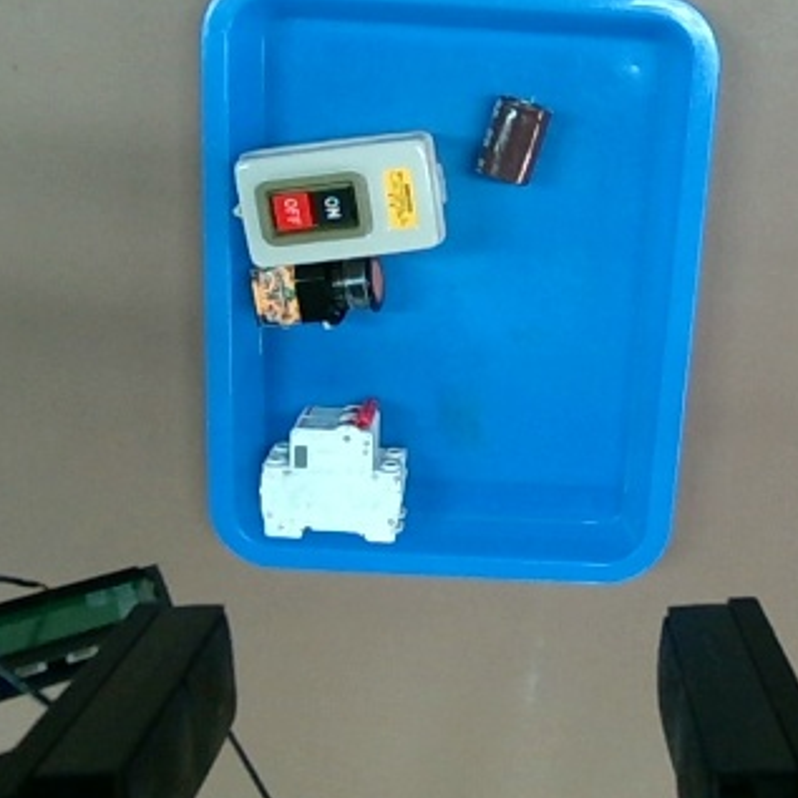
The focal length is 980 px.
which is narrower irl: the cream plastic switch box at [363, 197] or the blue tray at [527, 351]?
The cream plastic switch box.
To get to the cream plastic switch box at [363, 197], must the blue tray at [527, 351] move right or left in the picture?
Left.
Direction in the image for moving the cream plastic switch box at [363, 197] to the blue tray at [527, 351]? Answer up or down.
Down.
